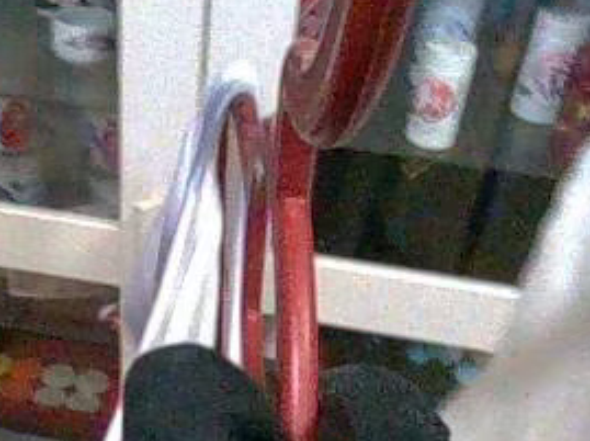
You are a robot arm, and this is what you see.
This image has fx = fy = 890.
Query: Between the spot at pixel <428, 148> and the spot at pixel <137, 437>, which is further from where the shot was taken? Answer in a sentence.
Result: Given the spot at pixel <137, 437> and the spot at pixel <428, 148>, the farther one from the lens is the spot at pixel <428, 148>.
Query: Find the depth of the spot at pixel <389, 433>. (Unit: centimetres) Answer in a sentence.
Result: Seen from the camera, the spot at pixel <389, 433> lies at a depth of 7.7 cm.
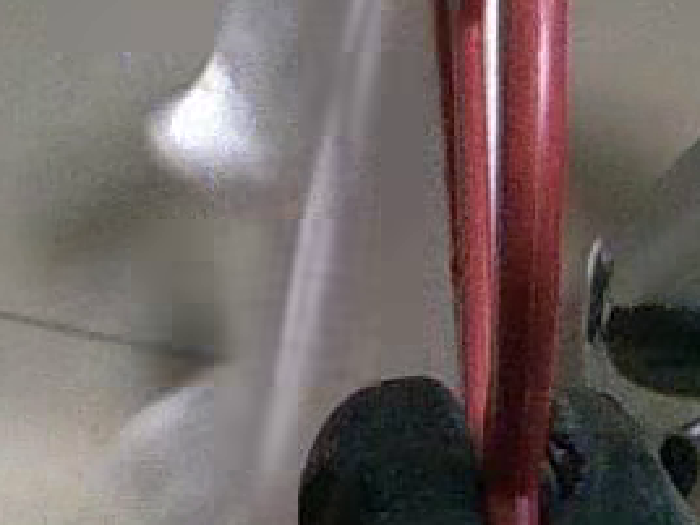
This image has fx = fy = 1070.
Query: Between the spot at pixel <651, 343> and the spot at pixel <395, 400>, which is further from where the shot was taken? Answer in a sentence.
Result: Given the spot at pixel <395, 400> and the spot at pixel <651, 343>, the farther one from the lens is the spot at pixel <651, 343>.
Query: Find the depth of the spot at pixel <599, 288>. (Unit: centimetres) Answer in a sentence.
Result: Seen from the camera, the spot at pixel <599, 288> lies at a depth of 61.6 cm.
